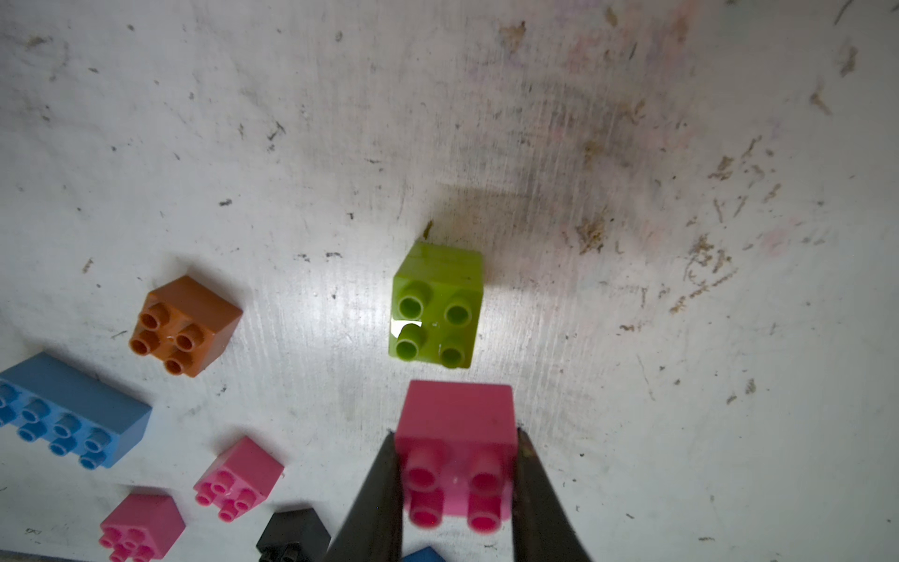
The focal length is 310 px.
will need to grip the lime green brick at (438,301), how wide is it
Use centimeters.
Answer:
3.2 centimeters.
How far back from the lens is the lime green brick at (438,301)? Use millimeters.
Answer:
113 millimeters.
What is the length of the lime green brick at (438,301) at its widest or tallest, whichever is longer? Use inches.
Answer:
1.8 inches.
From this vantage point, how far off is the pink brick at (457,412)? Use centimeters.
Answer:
9.2 centimeters.
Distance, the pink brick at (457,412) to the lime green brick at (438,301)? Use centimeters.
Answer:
3.6 centimeters.
